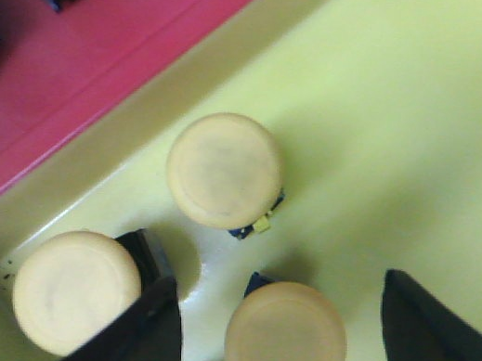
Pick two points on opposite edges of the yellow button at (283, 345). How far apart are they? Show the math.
Real size ≈ 3.8 cm
Edge pixels: (225, 345), (345, 345)
Size in pixels = 345 − 225 = 120 px
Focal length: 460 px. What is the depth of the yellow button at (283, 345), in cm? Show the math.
Distance from the camera = focal length × real size / size in pixels = 460 × 3.8 / 120 = 14.6 cm
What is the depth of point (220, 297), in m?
0.22
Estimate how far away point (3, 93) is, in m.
0.22
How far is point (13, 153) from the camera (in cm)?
19.1
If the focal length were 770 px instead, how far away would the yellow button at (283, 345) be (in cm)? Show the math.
Distance from the camera = focal length × real size / size in pixels = 770 × 3.8 / 120 = 24.4 cm
